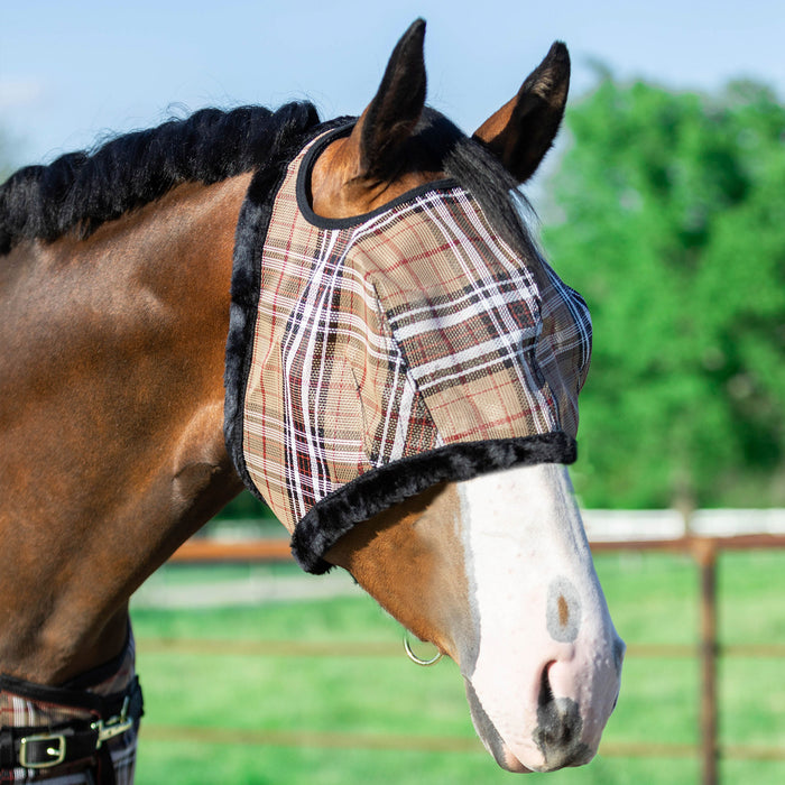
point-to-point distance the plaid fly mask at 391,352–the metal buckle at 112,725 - 0.56 m.
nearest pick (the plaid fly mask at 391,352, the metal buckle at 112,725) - The plaid fly mask.
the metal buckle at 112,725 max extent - 0.06 m.
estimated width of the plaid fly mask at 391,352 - 0.34 m.
